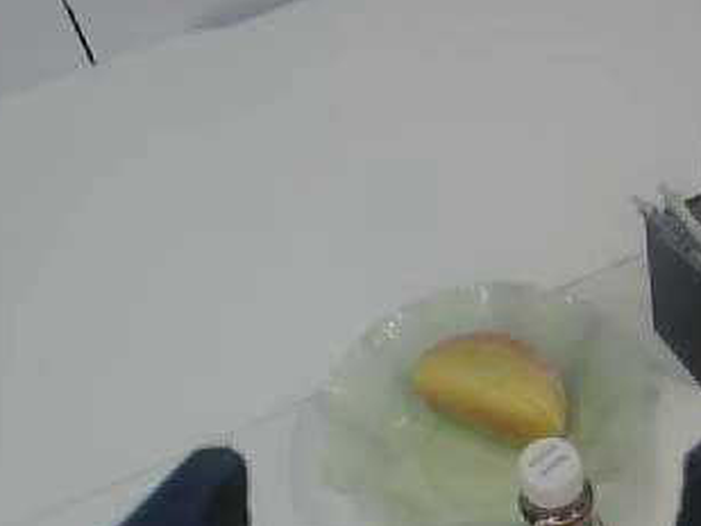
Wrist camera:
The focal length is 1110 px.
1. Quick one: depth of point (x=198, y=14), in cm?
Approximately 127.9 cm.
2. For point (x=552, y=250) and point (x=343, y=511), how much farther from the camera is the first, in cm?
Approximately 13.8 cm.
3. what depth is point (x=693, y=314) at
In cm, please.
Approximately 72.4 cm.
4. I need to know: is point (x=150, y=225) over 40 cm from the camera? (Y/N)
Y.
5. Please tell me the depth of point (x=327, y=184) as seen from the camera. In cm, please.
Approximately 102.9 cm.
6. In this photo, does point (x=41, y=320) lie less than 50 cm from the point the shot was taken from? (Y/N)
N.
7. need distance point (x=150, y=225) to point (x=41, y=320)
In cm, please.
Approximately 13.2 cm.
